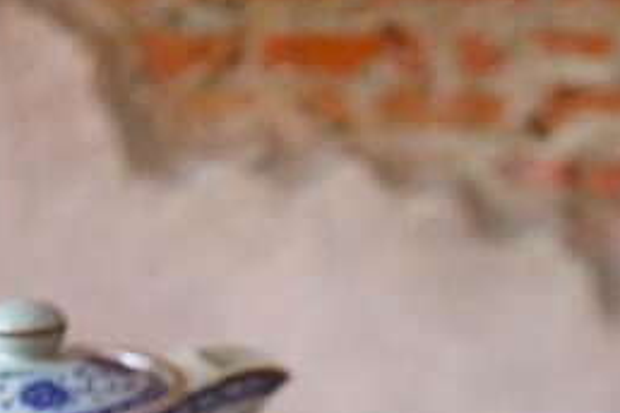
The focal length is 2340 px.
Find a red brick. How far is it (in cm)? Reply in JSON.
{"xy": [340, 49], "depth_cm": 269.6}
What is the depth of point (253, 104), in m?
2.712
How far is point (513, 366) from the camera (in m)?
2.848
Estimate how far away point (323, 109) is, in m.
2.740
